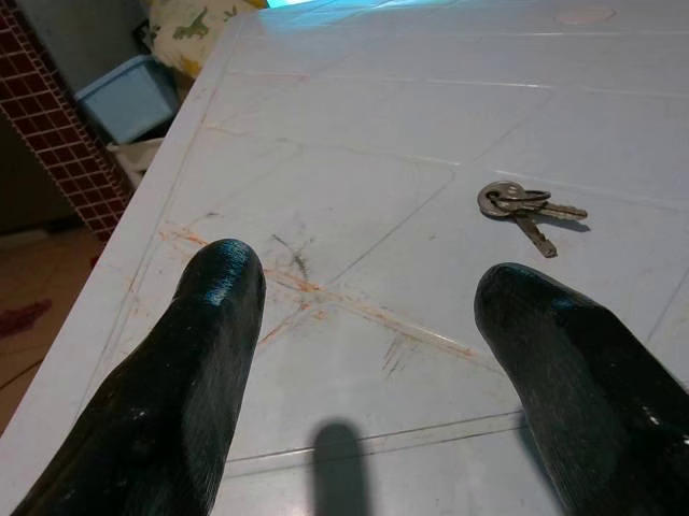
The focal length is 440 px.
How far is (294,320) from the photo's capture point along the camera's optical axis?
0.625 feet

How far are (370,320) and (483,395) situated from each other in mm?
54

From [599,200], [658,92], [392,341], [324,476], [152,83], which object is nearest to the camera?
[324,476]

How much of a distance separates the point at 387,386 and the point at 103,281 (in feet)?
0.562

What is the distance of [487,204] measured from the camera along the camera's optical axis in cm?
21.7

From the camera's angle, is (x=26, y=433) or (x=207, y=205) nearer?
(x=26, y=433)

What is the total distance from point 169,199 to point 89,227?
3.911ft

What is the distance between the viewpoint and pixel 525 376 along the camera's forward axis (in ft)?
0.286

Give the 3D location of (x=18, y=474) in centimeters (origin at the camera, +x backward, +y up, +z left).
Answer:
(-16.0, -7.9, 12.0)

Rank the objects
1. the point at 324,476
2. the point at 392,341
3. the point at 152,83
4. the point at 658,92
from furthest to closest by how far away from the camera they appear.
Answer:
the point at 152,83 → the point at 658,92 → the point at 392,341 → the point at 324,476

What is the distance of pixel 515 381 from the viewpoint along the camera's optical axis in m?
0.093

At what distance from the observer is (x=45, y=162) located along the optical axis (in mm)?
1176

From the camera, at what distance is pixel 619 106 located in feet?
0.893

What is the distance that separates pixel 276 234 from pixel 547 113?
19.1 centimetres

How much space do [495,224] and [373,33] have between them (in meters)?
0.378

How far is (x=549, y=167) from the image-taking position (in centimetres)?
23.8

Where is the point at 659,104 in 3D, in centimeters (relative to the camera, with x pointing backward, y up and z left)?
(-26.6, 9.3, -18.9)

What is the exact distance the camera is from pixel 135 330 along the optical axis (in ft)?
0.676

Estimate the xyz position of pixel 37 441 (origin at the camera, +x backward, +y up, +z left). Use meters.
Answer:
(-0.170, -0.071, 0.121)

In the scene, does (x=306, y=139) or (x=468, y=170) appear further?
(x=306, y=139)

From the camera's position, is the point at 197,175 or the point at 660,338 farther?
the point at 197,175

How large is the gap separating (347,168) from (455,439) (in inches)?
7.22

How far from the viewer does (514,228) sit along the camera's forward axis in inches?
8.13
